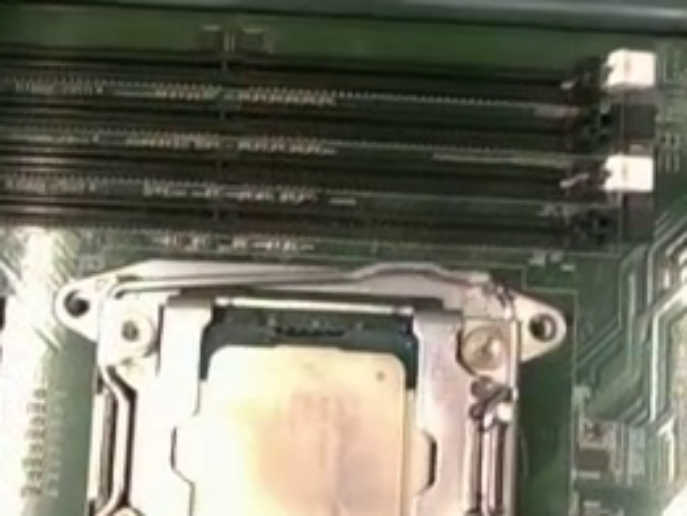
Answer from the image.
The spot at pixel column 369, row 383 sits 0.202 metres from the camera.
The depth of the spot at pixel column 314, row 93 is 0.216 metres.
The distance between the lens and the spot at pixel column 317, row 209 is 0.211 metres.
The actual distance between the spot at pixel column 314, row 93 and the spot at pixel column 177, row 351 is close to 0.060 metres.
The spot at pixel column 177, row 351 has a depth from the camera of 0.202 metres.
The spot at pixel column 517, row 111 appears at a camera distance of 0.214 metres.
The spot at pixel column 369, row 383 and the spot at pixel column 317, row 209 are 0.037 metres apart.
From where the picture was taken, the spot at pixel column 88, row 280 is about 0.209 metres away.
